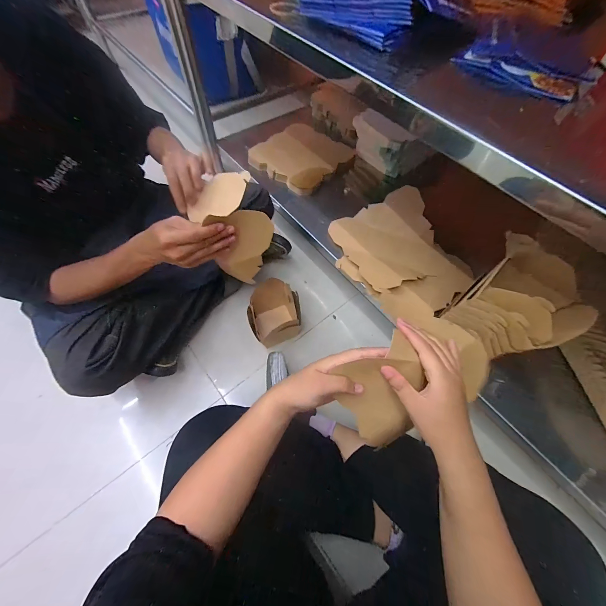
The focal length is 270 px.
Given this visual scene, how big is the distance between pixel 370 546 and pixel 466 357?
14.31 inches

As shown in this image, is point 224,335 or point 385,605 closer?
point 385,605

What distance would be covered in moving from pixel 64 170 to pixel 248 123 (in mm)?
623

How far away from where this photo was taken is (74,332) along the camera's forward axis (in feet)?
1.481

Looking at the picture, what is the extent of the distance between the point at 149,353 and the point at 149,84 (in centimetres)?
115.3

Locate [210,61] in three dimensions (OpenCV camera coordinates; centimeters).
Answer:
(-33.0, -86.2, 94.9)

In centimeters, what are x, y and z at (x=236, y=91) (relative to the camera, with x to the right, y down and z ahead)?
(-26.8, -84.6, 106.4)

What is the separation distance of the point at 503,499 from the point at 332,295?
51.5 cm

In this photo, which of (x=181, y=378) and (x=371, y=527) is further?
(x=181, y=378)

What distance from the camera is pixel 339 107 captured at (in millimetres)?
801

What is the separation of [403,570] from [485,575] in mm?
263

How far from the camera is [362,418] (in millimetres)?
330

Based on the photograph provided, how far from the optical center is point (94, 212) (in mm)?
571

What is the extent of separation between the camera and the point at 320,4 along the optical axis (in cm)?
37.5

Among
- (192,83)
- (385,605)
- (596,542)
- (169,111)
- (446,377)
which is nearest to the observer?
(446,377)

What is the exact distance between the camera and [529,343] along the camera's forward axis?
1.213 ft

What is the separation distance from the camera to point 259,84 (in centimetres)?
106.5

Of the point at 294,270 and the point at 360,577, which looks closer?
the point at 360,577

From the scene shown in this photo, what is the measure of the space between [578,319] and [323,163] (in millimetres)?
670

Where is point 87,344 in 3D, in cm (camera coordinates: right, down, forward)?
(-35.7, 6.8, 44.0)

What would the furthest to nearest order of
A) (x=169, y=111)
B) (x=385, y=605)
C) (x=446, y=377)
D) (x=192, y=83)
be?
(x=169, y=111) → (x=192, y=83) → (x=385, y=605) → (x=446, y=377)

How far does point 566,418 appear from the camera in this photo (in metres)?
0.540

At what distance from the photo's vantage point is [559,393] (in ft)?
1.804
